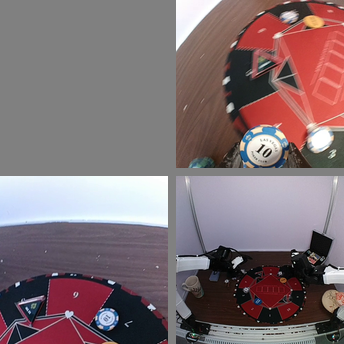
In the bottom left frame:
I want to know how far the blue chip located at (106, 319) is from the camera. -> 28.4 cm
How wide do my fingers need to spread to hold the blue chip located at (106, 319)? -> 4.0 cm
